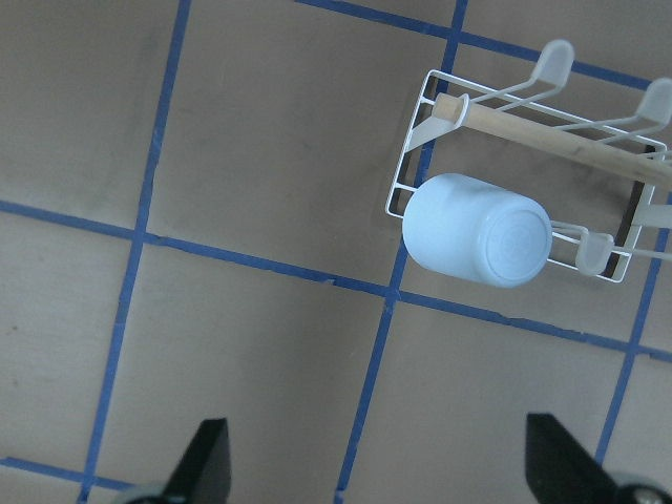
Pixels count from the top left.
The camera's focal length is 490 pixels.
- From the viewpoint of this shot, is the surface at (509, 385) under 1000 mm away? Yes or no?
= Yes.
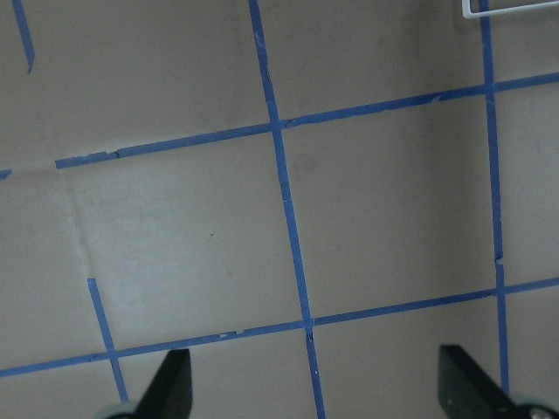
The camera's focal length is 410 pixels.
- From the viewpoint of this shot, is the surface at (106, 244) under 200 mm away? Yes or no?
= No.
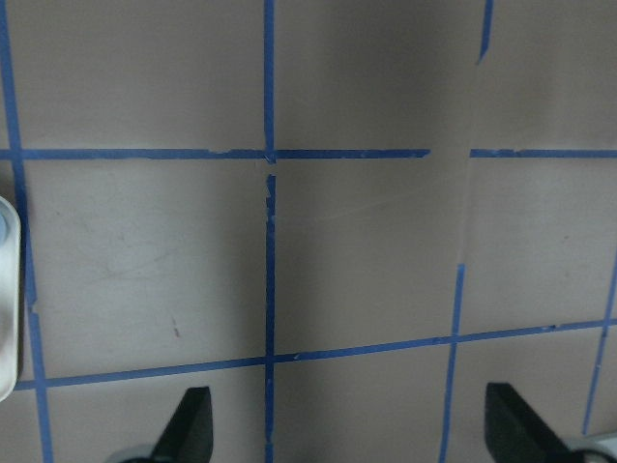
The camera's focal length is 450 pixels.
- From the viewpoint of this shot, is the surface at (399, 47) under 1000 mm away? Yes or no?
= Yes.
